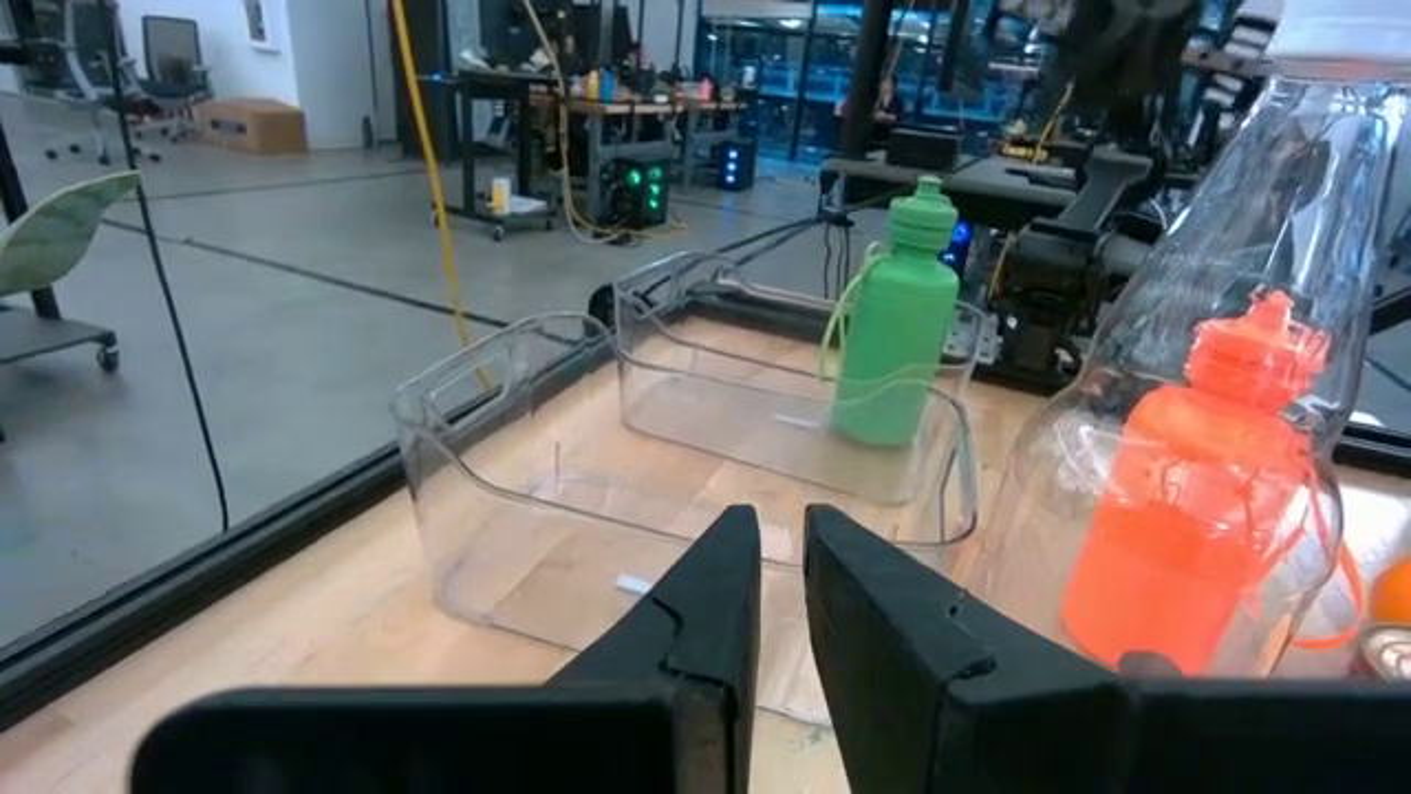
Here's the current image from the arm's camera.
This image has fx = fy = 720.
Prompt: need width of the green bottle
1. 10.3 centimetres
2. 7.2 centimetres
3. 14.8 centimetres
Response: 2

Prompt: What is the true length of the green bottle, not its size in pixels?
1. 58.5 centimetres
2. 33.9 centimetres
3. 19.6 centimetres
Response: 3

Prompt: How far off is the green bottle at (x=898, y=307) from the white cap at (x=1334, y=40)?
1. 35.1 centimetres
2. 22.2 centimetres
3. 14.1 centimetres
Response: 1

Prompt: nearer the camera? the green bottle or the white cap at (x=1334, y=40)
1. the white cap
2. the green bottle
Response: 1

